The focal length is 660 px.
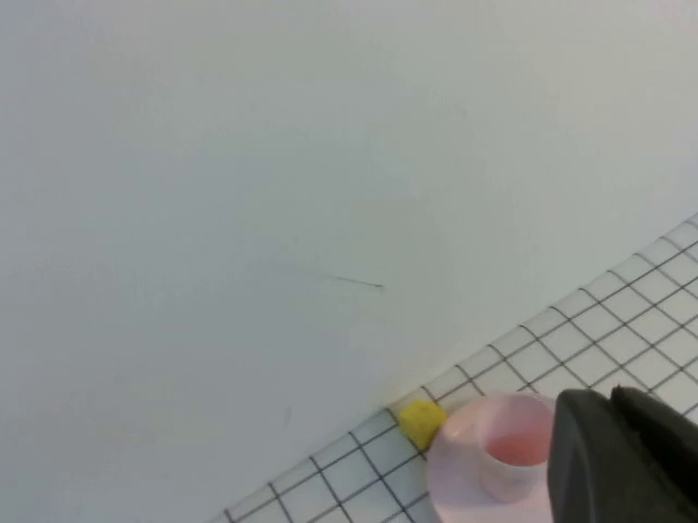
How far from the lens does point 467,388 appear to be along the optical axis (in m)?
0.71

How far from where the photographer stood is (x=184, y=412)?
19.97 inches

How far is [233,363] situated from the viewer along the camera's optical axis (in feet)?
1.65

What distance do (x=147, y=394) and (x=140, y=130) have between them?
0.660 feet

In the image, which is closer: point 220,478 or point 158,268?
point 158,268

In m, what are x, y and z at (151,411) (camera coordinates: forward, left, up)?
(0.484, 0.145, -0.104)

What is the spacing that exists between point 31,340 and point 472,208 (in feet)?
1.16

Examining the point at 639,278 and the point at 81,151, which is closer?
the point at 81,151

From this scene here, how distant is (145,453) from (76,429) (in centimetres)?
7.1

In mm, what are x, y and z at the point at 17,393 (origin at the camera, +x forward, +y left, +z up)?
(408, 203, -77)

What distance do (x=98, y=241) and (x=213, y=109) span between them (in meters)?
0.10

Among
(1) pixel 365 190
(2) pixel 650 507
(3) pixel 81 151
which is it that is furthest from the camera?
(1) pixel 365 190

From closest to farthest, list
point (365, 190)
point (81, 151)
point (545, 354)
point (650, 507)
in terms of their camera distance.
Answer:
1. point (650, 507)
2. point (81, 151)
3. point (365, 190)
4. point (545, 354)

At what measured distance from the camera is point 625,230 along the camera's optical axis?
2.444 ft

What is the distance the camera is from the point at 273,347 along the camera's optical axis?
51.9 cm

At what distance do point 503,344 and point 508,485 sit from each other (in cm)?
18.2

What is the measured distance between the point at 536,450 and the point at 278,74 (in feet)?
1.46

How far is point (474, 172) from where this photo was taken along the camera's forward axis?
544 millimetres

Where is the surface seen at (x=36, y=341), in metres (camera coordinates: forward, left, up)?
(0.393, 0.185, -0.043)

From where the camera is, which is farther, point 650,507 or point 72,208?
point 72,208

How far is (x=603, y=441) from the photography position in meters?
0.09

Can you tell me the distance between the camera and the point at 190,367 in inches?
18.89

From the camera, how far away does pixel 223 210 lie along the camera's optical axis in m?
0.42
